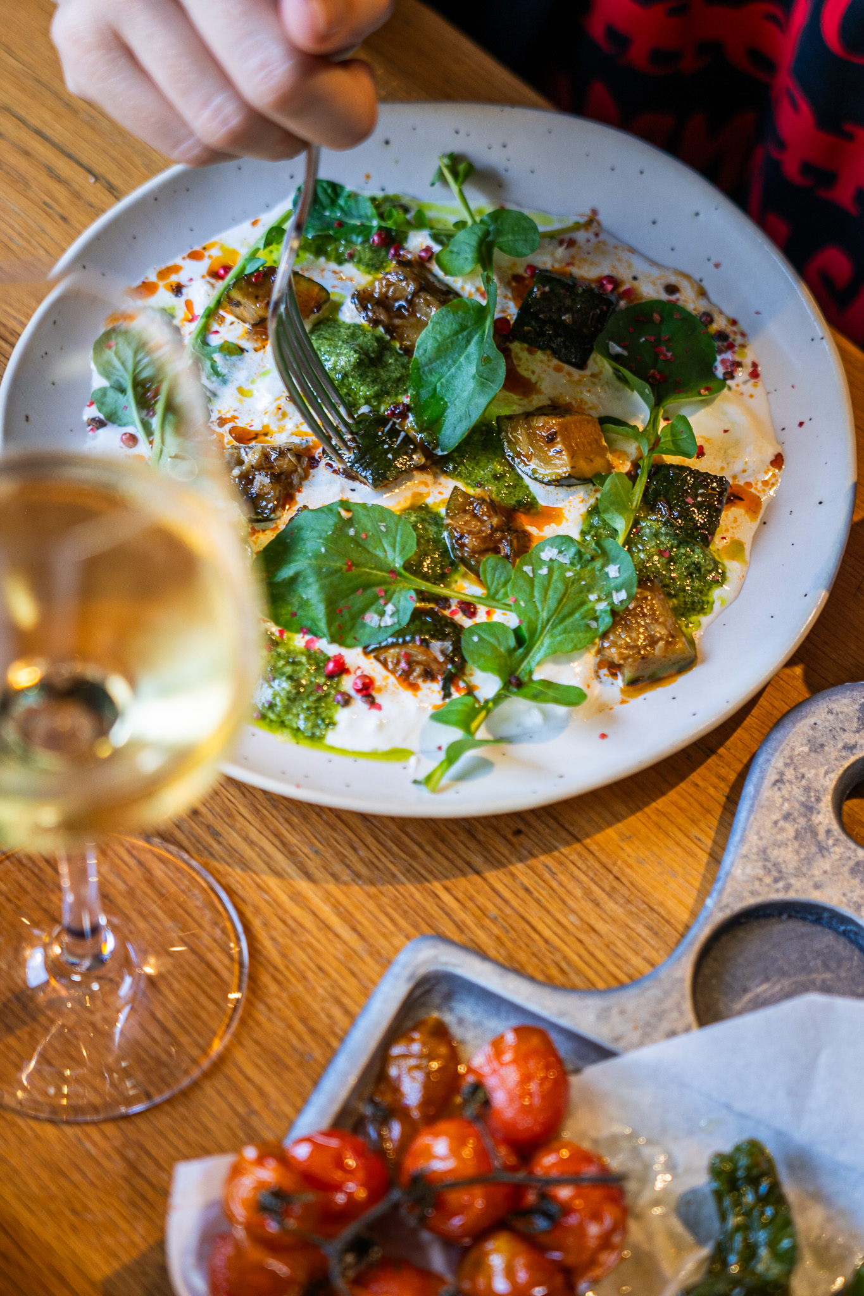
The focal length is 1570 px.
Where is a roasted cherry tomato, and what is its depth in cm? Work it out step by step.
Location: (578, 1215)
Opposite edges: (552, 1142), (599, 1279)
Apparent span = √((599 - 552)² + (1279 - 1142)²) = 145 px
Real span ≈ 3.3 cm
Depth = focal length × real span / apparent span = 1570 × 3.3 / 145 = 35.7 cm
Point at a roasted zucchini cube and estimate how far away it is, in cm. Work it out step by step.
Location: (554, 445)
Opposite edges: (499, 430), (609, 457)
Apparent span = √((609 - 499)² + (457 - 430)²) = 113 px
Real span ≈ 3.5 cm
Depth = focal length × real span / apparent span = 1570 × 3.5 / 113 = 48.6 cm
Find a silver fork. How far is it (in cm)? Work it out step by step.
Location: (298, 343)
Opposite edges: (306, 149), (337, 466)
Apparent span = √((337 - 306)² + (466 - 149)²) = 319 px
Real span ≈ 9.7 cm
Depth = focal length × real span / apparent span = 1570 × 9.7 / 319 = 47.7 cm
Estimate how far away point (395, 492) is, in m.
0.484
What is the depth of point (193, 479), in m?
0.320
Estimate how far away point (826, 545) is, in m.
0.456
